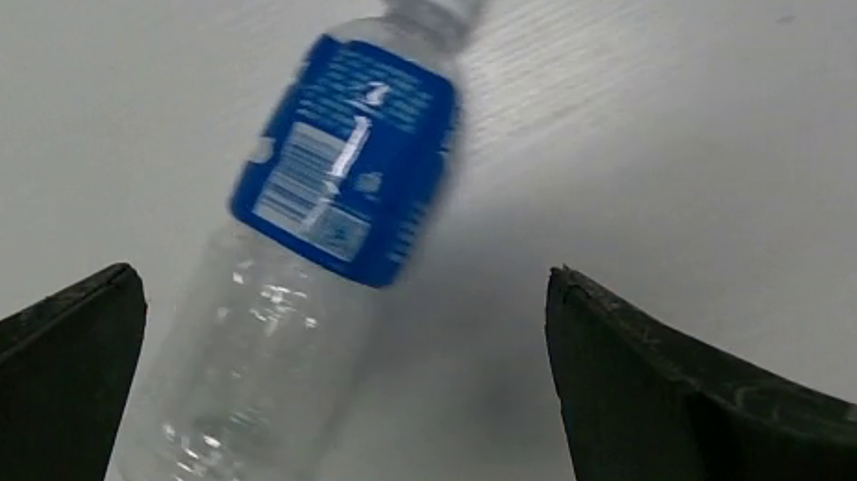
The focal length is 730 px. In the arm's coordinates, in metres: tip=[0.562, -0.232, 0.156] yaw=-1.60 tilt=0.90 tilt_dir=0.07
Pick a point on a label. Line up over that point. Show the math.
Label: at (341, 176)
Spot straight below the gripper: (387, 258)
Gap right in the image ≈ -0.014 m
Gap up in the image ≈ 0.026 m
Image right, in the arm's axes = (cos(yaw), sin(yaw)) = (cos(-1.60), sin(-1.60)) = (-0.029, -1.000)
Image up, in the arm's axes = (-sin(yaw), cos(yaw)) = (1.000, -0.029)
Move = gap right · image right + gap up · image up = -0.014 · (-0.029, -1.000) + 0.026 · (1.000, -0.029) = (0.026, 0.013) m
New position = tip + move = (0.562, -0.232) + (0.026, 0.013) = (0.588, -0.219) m
Distance to move = √(0.026² + 0.013²) = 0.029 m
Already lined up (within 0.02 m)? 0.029 ≥ 0.02, so no
